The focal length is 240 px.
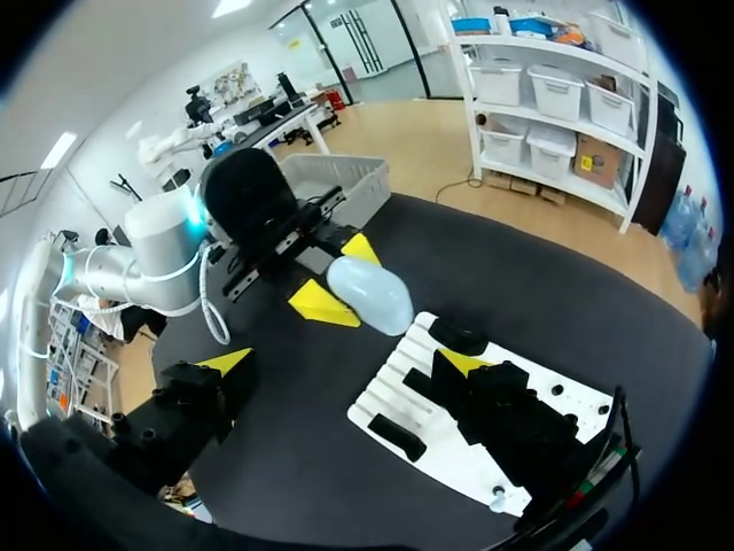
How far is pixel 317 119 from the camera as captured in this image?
9.940ft

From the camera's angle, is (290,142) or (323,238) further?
(290,142)

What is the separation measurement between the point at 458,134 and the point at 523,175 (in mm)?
1014

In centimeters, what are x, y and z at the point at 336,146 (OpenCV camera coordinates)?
(-19.3, -144.6, 263.4)

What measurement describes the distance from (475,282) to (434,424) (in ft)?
0.600

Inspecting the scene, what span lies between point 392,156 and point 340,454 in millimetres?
2215

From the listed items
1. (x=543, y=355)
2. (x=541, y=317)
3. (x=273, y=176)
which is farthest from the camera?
(x=541, y=317)

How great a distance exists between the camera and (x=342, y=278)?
5.17 inches

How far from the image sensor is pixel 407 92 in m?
2.873

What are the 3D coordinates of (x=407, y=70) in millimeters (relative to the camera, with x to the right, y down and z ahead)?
(782, -2814, 2546)

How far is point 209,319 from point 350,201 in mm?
277

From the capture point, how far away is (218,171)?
0.147 m

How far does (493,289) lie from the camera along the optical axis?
273mm

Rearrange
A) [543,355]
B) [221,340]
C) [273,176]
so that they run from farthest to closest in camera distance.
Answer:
[221,340], [543,355], [273,176]

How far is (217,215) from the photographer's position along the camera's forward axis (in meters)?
0.163

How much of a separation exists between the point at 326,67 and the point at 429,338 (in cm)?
459.6

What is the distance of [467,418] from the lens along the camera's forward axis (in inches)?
2.58

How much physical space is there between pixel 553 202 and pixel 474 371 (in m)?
1.657

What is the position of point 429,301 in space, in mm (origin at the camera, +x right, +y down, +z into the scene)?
(99, 43, 302)

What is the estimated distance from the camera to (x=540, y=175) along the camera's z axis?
1064mm

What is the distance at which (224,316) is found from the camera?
42.9 centimetres

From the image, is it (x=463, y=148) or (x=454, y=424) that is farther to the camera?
(x=463, y=148)

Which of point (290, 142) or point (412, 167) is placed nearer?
point (412, 167)
